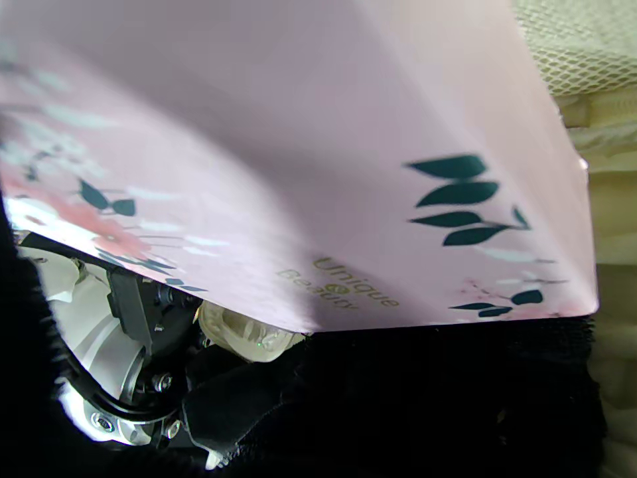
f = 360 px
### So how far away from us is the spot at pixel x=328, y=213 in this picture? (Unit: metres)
0.066m

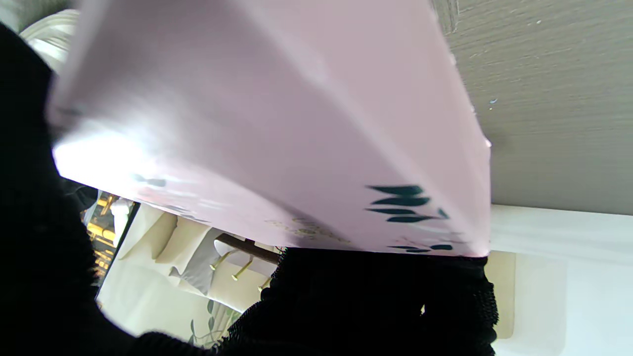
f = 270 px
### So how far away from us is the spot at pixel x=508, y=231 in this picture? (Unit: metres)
0.371m

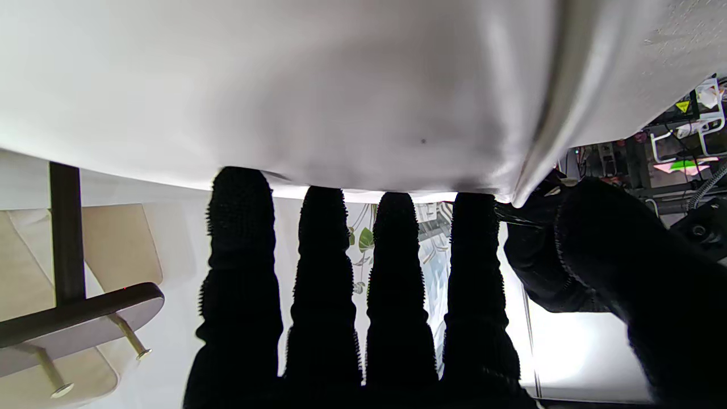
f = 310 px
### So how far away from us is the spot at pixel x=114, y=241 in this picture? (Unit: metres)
0.390m

